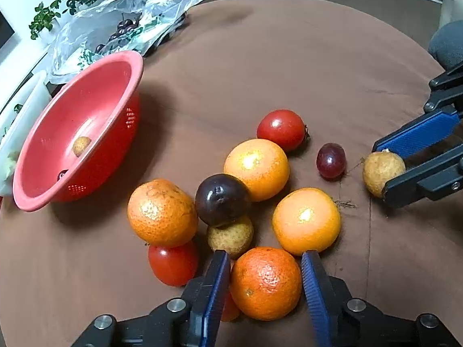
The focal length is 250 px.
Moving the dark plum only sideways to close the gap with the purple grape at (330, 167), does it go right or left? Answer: right
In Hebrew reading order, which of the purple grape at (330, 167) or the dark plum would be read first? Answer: the purple grape
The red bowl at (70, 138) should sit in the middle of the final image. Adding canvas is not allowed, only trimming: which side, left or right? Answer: right
